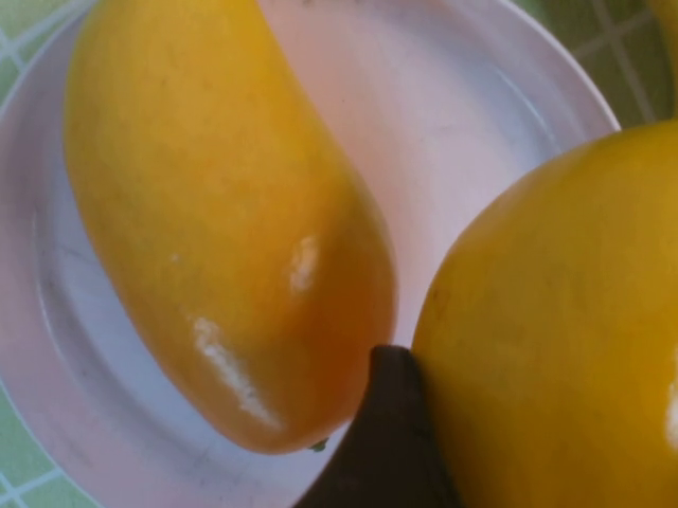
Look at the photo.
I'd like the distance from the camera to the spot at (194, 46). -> 14.1 centimetres
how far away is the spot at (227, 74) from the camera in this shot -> 14.2 centimetres
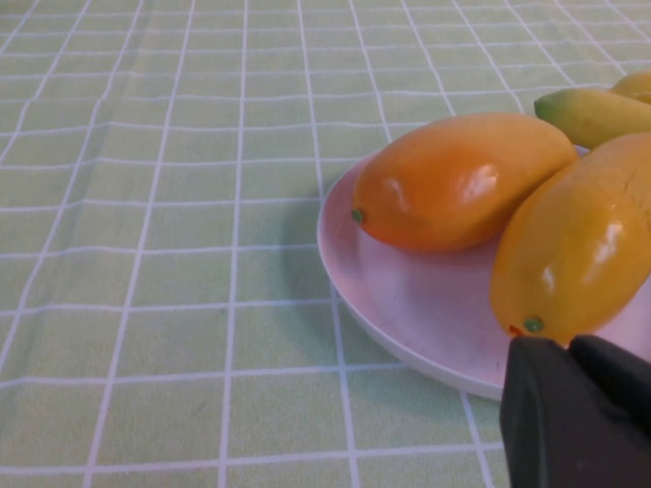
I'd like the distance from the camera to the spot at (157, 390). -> 25.8 centimetres
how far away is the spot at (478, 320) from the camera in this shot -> 28.5 centimetres
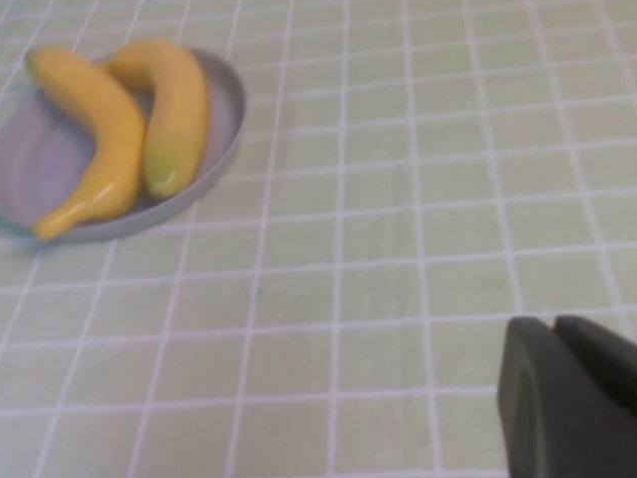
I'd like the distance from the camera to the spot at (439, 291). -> 33.9 centimetres
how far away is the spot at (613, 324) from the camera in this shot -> 31.7 centimetres
